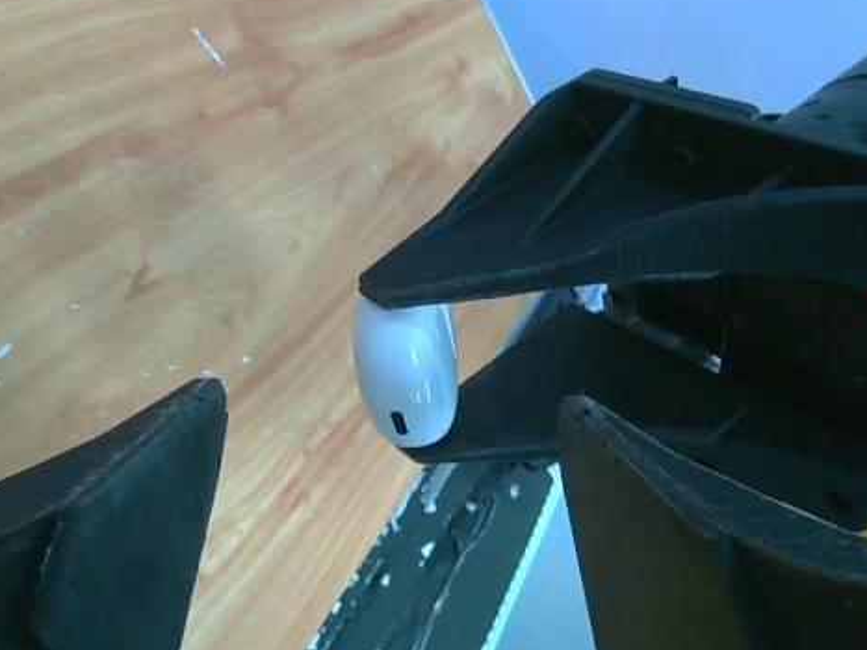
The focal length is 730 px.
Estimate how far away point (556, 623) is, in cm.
55.3
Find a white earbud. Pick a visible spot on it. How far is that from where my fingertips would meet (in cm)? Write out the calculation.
Where the fingertips would meet: pixel (384, 396), depth: about 14.9 cm
White earbud: pixel (403, 346), depth: about 16.6 cm
Forward = object depth - fingertip depth = 16.6 - 14.9 = 1.7 cm
Right of the fingertips: about 0.4 cm
Down from the fingertips: about -0.9 cm
Total distance = sqrt(forward^2 + right^2 + down^2) = sqrt(1.7^2 + 0.4^2 + (-0.9)^2) = 2.0 cm
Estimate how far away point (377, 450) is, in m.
0.45
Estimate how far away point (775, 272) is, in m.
0.15
